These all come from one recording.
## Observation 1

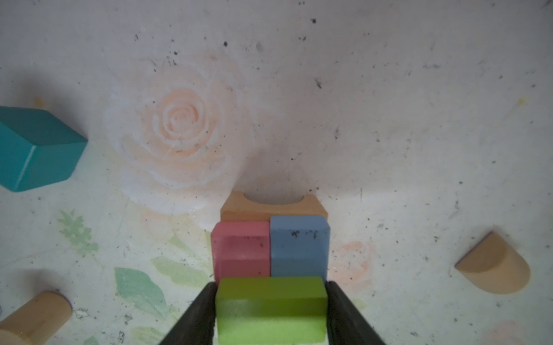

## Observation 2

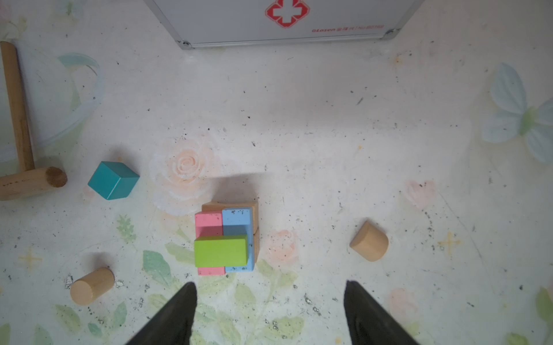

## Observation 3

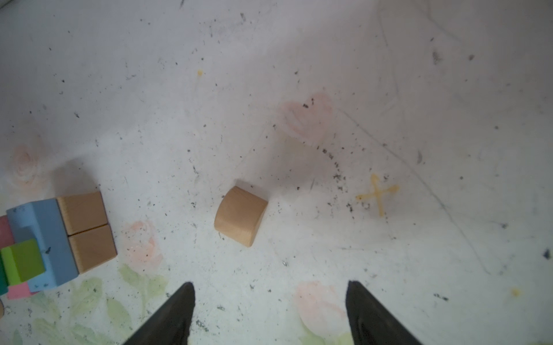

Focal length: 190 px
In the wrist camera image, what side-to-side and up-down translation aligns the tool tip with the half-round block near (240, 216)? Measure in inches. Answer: 0.8 to the left and 0.3 up
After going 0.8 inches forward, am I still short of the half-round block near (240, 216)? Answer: yes
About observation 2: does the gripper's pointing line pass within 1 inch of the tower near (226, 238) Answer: no
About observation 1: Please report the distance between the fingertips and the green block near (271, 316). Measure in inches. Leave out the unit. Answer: 0.4
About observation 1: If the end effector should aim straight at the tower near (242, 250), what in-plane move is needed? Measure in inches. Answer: 0.5 to the left and 0.7 up
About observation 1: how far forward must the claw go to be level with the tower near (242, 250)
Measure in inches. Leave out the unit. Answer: 0.3
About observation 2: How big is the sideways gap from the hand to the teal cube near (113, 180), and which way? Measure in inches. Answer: 6.8 to the left
